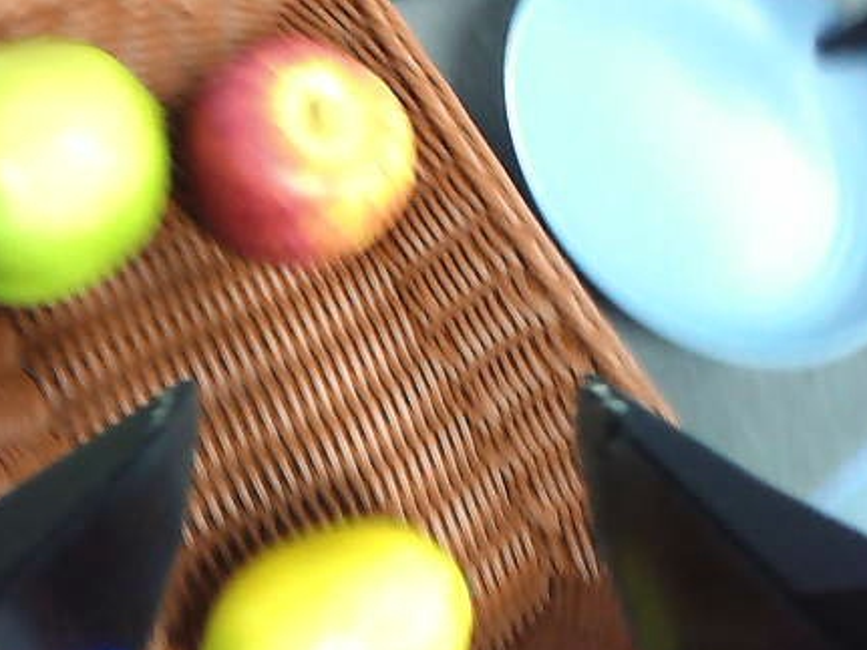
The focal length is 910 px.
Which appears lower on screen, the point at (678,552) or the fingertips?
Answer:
the point at (678,552)
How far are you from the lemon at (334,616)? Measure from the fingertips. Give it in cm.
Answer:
14.2
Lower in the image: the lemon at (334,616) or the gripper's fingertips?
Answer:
the lemon at (334,616)
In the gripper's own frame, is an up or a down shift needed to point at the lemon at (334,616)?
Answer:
down
